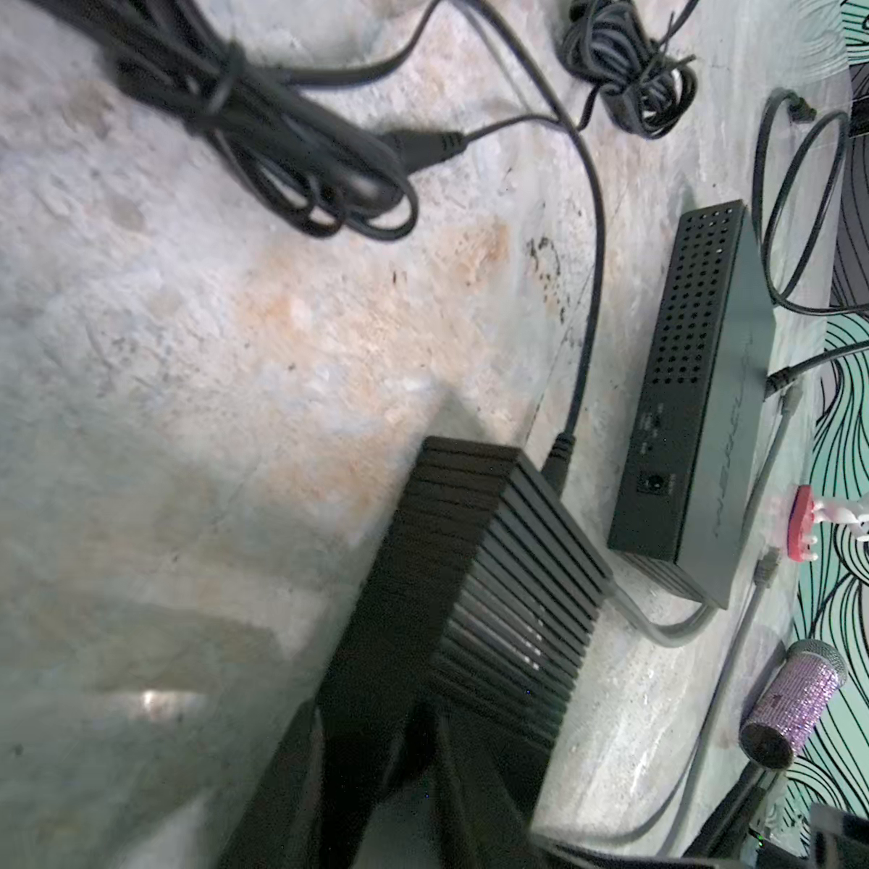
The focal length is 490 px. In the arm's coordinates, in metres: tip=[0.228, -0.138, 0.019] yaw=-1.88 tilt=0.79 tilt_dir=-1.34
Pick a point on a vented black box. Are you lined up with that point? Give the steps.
Vented black box: pixel (689, 475)
Where the gripper would land, going straight down: (367, 729)
Offset right in the image ≈ 0.165 m
Offset up in the image ≈ 0.031 m
Image right, in the arm's axes = (cos(yaw), sin(yaw)) = (cos(-1.88), sin(-1.88)) = (-0.304, -0.953)
Image up, in the arm's axes = (-sin(yaw), cos(yaw)) = (0.953, -0.304)
Move = offset right * image right + offset up * image up = 0.165 * (-0.304, -0.953) + 0.031 * (0.953, -0.304) = (-0.021, -0.167) m
Goal = tip + move = (0.228, -0.138) + (-0.021, -0.167) = (0.207, -0.305) m
Length of the move = sqrt((-0.021)^2 + (-0.167)^2) = 0.168 m
Lined up (within 0.02 m)? 0.168 >= 0.02, so no
